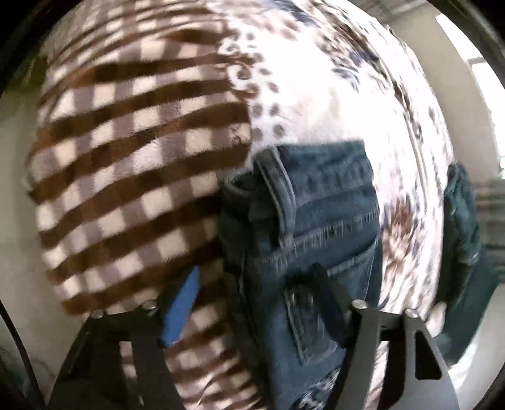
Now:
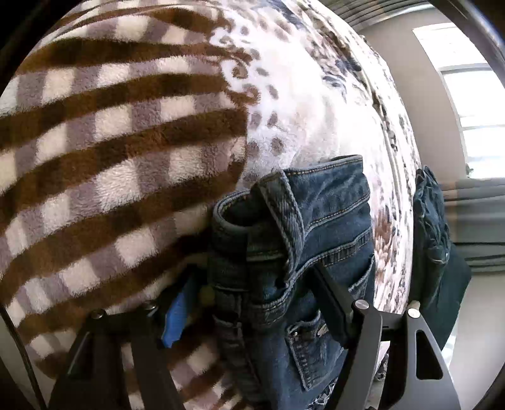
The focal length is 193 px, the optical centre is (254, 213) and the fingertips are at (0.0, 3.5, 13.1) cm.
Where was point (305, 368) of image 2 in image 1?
[302, 338]
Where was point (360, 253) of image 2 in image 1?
[364, 231]
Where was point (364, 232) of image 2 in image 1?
[368, 212]
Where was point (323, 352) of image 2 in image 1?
[320, 325]
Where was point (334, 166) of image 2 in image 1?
[331, 145]
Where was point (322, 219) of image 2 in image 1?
[321, 192]
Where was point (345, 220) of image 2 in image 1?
[347, 196]
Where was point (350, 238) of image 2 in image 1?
[353, 214]
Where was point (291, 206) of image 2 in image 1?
[280, 172]
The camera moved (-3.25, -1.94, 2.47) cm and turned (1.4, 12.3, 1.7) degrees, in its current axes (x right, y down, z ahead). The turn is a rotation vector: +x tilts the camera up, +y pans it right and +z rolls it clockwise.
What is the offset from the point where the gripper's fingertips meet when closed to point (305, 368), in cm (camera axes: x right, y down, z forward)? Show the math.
Same point in image 1: (302, 338)
Lens distortion: too large to triangulate
Estimated depth ≈ 11.2 cm
Right of the camera ≈ 4.1 cm
Down from the camera ≈ 12.4 cm
Offset = (right, down, depth) - fingertips = (4.1, 12.4, 11.2) - (0.0, 3.5, 13.1) = (4.1, 8.9, -1.9) cm
Between the fingers? no
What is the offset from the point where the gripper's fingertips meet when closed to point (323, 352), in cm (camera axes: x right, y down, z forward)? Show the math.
Same point in image 1: (320, 325)
Lens distortion: too large to triangulate
Estimated depth ≈ 12.0 cm
Right of the camera ≈ 5.7 cm
Down from the camera ≈ 11.4 cm
Offset = (right, down, depth) - fingertips = (5.7, 11.4, 12.0) - (0.0, 3.5, 13.1) = (5.7, 7.9, -1.1) cm
Between the fingers? no
